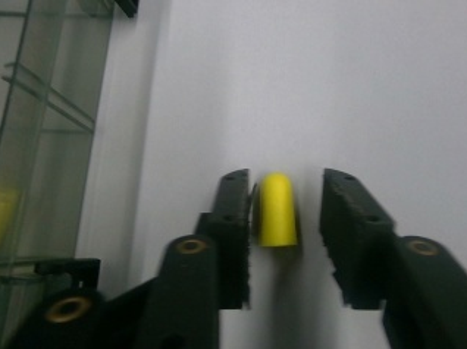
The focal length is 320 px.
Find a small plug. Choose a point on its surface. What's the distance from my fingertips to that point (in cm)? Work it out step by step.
Where the fingertips would meet: at (285, 197), depth: about 11.4 cm
Small plug: at (276, 211), depth: about 10.3 cm
Forward = object depth - fingertip depth = 10.3 - 11.4 = -1.1 cm
Right of the fingertips: about -0.4 cm
Down from the fingertips: about 0.4 cm
Distance = sqrt(forward^2 + right^2 + down^2) = sqrt((-1.1)^2 + (-0.4)^2 + 0.4^2) = 1.2 cm
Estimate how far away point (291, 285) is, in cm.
11.0
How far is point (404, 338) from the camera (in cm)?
6.2
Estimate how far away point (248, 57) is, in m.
0.125
